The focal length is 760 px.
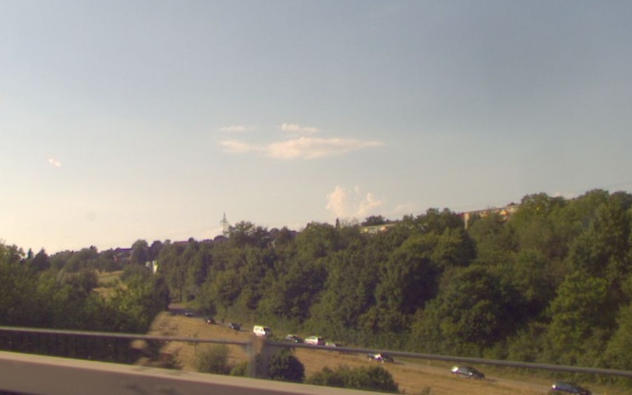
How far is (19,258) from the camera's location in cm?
4585

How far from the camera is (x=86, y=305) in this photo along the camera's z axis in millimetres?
42839

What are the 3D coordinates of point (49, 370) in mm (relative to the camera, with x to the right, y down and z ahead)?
(-14308, 8965, 39017)

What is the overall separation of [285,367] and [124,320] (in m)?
37.6

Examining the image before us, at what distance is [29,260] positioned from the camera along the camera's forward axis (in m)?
45.8

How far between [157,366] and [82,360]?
4.19 meters

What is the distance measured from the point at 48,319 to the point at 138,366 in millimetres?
5967

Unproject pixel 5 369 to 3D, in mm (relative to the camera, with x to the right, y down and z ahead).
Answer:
(-15934, 8531, 36907)

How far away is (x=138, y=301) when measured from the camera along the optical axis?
44170 mm

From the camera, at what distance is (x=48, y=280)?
47688 mm

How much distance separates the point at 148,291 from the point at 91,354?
17.4 feet

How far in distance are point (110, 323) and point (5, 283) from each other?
769 centimetres

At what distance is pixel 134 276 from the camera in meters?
45.9

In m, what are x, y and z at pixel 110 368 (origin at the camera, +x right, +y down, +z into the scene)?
(-11.30, 9.12, 40.63)

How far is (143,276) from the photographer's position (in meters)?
45.9

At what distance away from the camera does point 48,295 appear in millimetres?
42710

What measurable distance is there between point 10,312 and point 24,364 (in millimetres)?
3021

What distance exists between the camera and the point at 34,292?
146 feet
